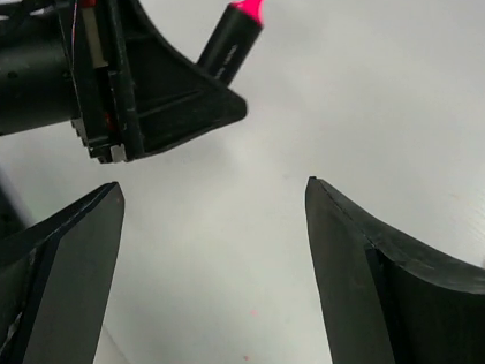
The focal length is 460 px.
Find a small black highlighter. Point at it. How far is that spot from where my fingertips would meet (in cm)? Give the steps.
Where the fingertips would meet: at (213, 192), depth ≈ 14.9 cm
Small black highlighter: at (239, 29), depth ≈ 26.8 cm
Forward = object depth - fingertip depth = 26.8 - 14.9 = 11.9 cm
Right of the fingertips ≈ 1.1 cm
Down from the fingertips ≈ -8.0 cm
Straight-line distance = √(forward² + right² + down²) = √(11.9² + 1.1² + (-8.0)²) = 14.4 cm
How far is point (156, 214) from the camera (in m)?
0.385
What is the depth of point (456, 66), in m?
0.339
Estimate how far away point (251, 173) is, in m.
0.367
